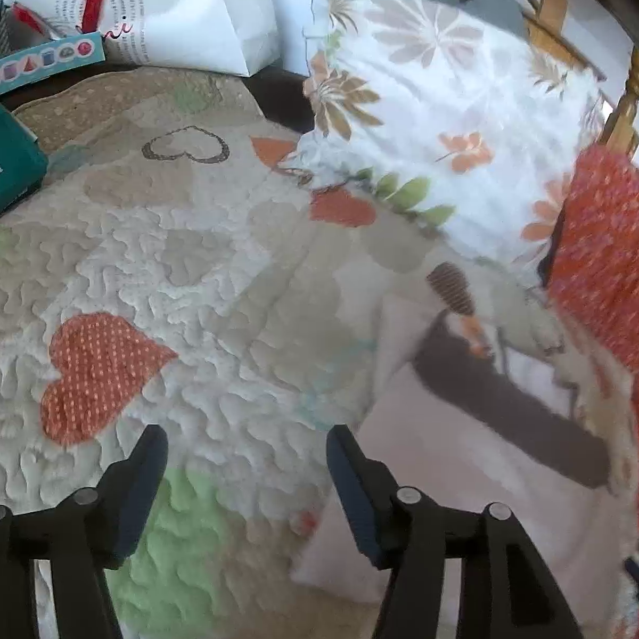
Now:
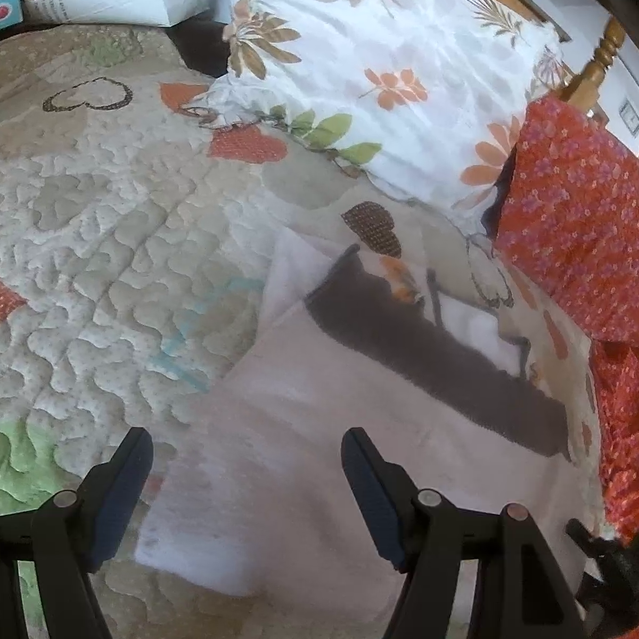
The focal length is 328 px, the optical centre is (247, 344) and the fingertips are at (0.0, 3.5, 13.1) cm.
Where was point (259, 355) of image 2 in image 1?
[380, 410]
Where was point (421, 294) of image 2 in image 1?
[493, 350]
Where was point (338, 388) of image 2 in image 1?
[441, 436]
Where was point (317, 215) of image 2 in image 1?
[408, 279]
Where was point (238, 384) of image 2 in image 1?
[366, 435]
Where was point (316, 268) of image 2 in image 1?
[416, 332]
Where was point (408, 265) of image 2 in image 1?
[482, 324]
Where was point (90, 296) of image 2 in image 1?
[234, 353]
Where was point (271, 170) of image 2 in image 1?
[366, 234]
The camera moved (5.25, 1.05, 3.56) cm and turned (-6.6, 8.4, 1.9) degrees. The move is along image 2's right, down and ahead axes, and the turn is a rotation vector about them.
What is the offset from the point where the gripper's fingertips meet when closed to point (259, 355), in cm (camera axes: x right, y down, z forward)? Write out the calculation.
In image 1: (380, 410)
Lens distortion: too large to triangulate
Depth ~ 18.1 cm
Right of the camera = (x - centre x) * depth / focal length = (259 - 247) * 18.1 / 328 = 0.7 cm
Down from the camera = (y - centre y) * depth / focal length = (355 - 344) * 18.1 / 328 = 0.6 cm
Offset = (right, down, depth) - fingertips = (0.7, 0.6, 18.1) - (0.0, 3.5, 13.1) = (0.7, -2.9, 5.0) cm
Would closing now pinch that exact spot? no
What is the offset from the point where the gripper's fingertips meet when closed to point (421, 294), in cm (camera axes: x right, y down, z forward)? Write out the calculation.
In image 1: (493, 350)
Lens distortion: too large to triangulate
Depth ~ 26.0 cm
Right of the camera ~ 15.5 cm
Down from the camera ~ -4.5 cm
Offset = (right, down, depth) - fingertips = (15.5, -4.5, 26.0) - (0.0, 3.5, 13.1) = (15.5, -8.0, 12.9) cm
Would closing now pinch that exact spot? no
